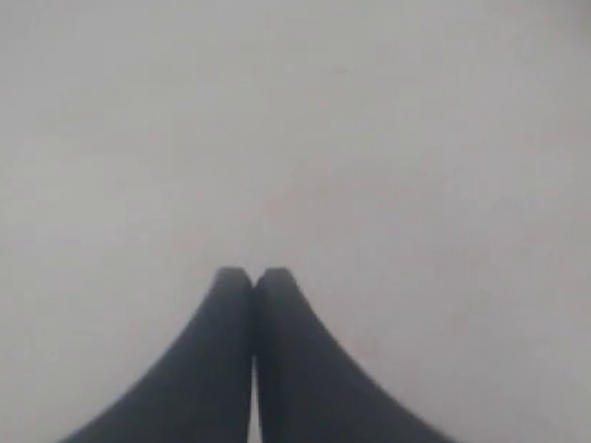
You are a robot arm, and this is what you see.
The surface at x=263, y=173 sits 40.0 centimetres from the camera.
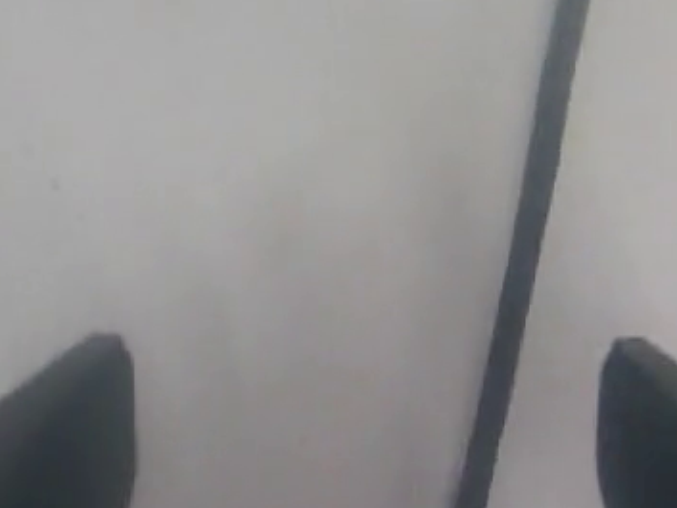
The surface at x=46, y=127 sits 21.3 centimetres from the camera.
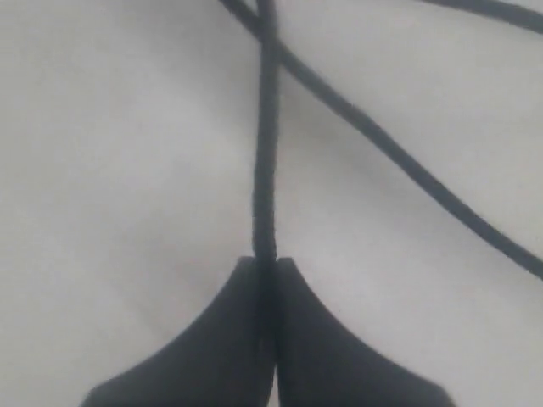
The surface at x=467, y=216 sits 18.8 centimetres from the camera.
